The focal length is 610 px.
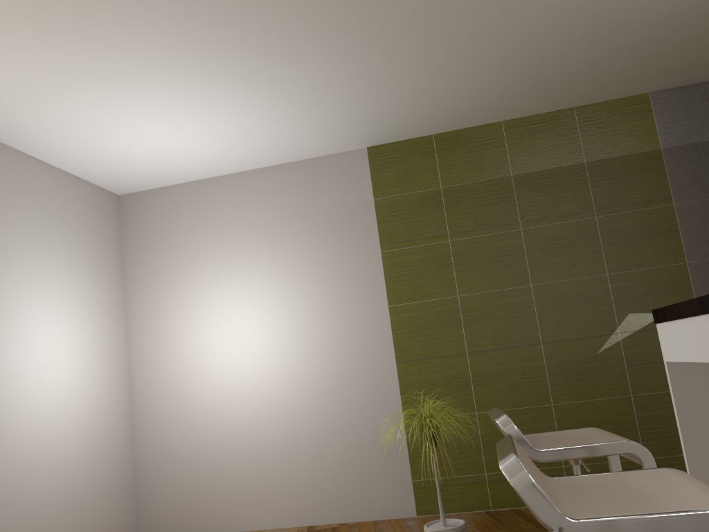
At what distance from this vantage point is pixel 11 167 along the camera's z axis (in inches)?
156

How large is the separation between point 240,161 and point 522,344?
2.51 m

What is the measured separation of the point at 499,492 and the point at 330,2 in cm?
330

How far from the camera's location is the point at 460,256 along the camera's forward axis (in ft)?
14.8

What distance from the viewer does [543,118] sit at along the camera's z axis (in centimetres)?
455

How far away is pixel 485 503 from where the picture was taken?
424cm

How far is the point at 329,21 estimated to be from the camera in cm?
303

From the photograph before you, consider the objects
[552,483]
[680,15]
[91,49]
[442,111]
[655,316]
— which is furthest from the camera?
[442,111]

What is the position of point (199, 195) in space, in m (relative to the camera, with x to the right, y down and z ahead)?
(-1.26, -0.57, 5.02)

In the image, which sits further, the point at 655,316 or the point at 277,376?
the point at 277,376

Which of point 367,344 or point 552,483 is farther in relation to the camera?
point 367,344

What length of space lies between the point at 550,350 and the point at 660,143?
1669mm

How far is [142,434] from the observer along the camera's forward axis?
4.82 meters

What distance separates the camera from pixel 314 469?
4509 millimetres

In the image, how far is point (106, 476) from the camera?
4420 mm

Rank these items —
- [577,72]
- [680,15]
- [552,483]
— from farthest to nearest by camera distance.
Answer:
[577,72] > [680,15] > [552,483]

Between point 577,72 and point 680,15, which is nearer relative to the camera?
point 680,15

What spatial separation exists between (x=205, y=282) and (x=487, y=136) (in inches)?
97.1

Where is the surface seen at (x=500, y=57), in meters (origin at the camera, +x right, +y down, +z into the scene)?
(0.86, -1.23, 3.62)

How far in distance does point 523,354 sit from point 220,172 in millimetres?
2724

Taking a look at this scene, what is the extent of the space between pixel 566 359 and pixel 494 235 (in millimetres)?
1007

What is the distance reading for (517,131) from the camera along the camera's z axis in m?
4.57

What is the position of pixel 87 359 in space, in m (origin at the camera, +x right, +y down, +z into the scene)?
(-1.92, 0.67, 4.41)
